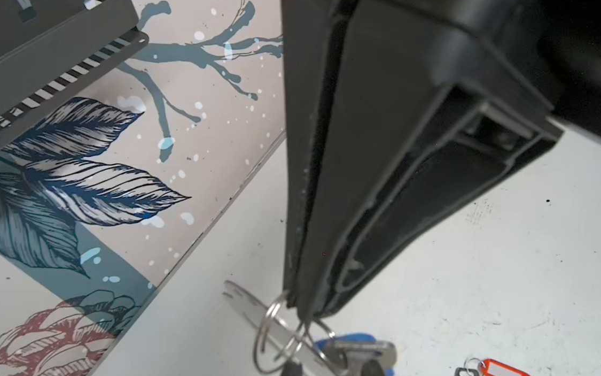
From the viewpoint of this photo, pixel (21, 251) is 0.507 m away.
The distance between the lens and pixel (557, 369) is 0.344 m.
Pixel (554, 354) has a depth from the camera of 0.353 m.
How much farther pixel (196, 13) is than pixel (212, 348) from the camera: 0.122 m.
